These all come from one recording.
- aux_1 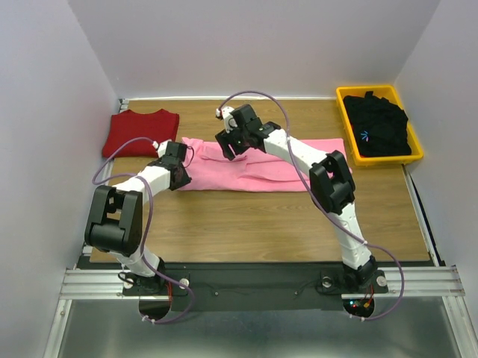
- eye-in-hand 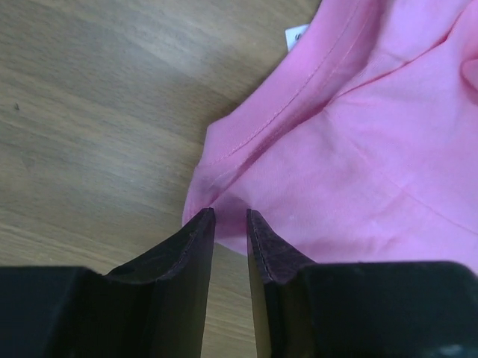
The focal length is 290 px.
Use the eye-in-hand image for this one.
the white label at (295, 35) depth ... 0.138 meters
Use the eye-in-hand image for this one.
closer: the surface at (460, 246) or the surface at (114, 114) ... the surface at (114, 114)
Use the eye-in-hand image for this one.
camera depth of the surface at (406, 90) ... 0.137 meters
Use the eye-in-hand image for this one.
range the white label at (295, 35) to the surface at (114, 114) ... 0.095 meters
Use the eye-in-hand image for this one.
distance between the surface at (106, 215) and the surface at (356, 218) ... 0.135 meters
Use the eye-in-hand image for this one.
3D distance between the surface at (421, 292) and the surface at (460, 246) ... 0.182 meters
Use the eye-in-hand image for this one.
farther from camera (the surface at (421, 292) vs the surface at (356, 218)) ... the surface at (356, 218)
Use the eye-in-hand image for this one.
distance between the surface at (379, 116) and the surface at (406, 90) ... 0.017 meters
